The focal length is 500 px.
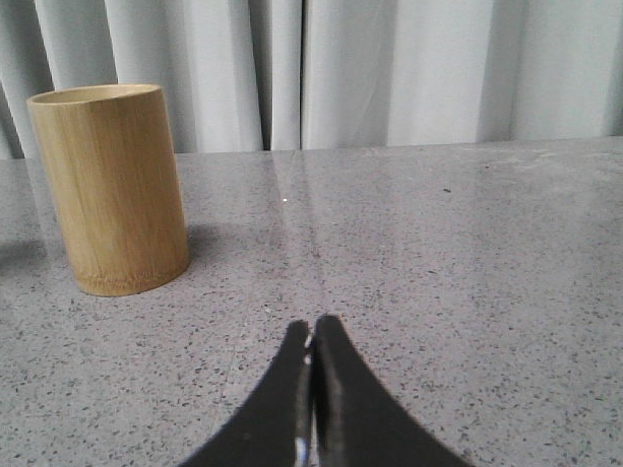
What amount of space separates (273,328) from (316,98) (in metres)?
0.427

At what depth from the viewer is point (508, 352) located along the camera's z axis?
26.4cm

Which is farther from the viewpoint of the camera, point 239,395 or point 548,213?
point 548,213

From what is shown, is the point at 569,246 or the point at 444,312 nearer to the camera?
the point at 444,312

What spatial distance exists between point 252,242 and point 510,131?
1.526 ft

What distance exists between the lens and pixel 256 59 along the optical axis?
0.660 metres

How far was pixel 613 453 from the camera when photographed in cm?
20.3

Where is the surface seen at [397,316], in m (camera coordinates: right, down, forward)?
(0.051, 0.049, 0.299)

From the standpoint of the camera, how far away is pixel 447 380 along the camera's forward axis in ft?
0.810

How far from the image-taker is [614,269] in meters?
0.338

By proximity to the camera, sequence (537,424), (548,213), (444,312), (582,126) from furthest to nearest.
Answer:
(582,126) → (548,213) → (444,312) → (537,424)

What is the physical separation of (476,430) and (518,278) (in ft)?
0.471

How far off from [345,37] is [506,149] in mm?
247

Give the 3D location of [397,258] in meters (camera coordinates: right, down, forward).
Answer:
(0.063, 0.018, 0.368)

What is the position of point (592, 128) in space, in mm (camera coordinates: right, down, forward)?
(370, -139, 664)

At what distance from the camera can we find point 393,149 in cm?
65.2

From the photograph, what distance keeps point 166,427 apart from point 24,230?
0.310 m

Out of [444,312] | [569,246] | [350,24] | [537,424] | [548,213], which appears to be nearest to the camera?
[537,424]

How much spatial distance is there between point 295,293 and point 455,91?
44.1 cm

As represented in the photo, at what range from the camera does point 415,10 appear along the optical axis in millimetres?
629

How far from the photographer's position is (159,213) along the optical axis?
32.9 centimetres

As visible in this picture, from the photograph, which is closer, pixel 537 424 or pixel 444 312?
pixel 537 424

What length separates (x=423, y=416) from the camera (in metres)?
0.226
